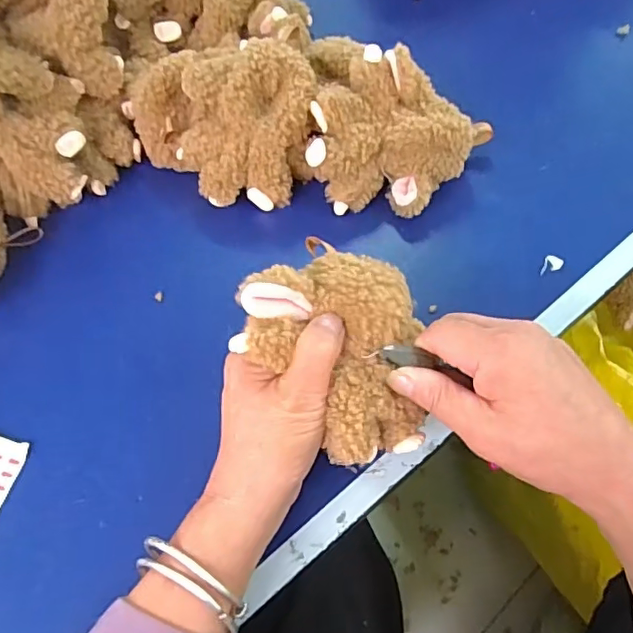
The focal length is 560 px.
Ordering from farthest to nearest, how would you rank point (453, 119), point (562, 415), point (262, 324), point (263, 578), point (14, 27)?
point (14, 27) > point (453, 119) > point (263, 578) > point (262, 324) > point (562, 415)

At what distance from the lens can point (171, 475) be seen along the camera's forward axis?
1.228 ft

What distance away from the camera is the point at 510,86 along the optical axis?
512 millimetres

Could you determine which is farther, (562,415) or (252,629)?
(252,629)

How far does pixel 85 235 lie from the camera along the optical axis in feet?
1.572

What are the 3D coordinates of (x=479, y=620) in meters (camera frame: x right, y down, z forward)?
(0.237, 0.443, 0.769)

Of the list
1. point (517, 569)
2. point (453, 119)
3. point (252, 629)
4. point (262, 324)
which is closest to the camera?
point (262, 324)

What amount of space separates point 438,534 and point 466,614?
11.7 cm

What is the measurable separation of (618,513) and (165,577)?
0.228 m

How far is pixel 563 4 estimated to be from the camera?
22.00 inches

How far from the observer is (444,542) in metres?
0.822

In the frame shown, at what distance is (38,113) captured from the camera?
0.453 m

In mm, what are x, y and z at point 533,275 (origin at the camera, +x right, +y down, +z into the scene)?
(164, -30, 413)

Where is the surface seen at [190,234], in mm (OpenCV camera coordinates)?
(-102, -66, 469)

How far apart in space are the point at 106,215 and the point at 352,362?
28.9cm

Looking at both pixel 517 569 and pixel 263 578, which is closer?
pixel 263 578

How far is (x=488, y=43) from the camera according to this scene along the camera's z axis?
0.549m

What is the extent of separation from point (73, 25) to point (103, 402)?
0.922 feet

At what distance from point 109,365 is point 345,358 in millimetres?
208

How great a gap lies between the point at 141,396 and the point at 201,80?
0.777ft

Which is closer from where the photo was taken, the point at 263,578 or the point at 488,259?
the point at 263,578

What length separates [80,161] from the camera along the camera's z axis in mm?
478

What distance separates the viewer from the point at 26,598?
0.344 meters
